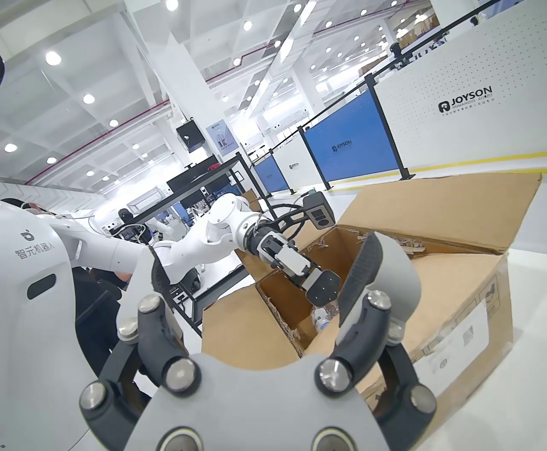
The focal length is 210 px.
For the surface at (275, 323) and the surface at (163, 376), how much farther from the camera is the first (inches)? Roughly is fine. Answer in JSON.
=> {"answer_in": 9}
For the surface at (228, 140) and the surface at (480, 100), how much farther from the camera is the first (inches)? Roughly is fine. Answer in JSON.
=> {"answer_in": 110}
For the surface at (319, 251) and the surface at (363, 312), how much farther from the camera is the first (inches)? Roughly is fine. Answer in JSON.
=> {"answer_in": 16}
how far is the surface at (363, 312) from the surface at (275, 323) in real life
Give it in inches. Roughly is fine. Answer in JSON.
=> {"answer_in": 10}
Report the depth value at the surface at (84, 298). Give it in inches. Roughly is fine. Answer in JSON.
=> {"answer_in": 31}
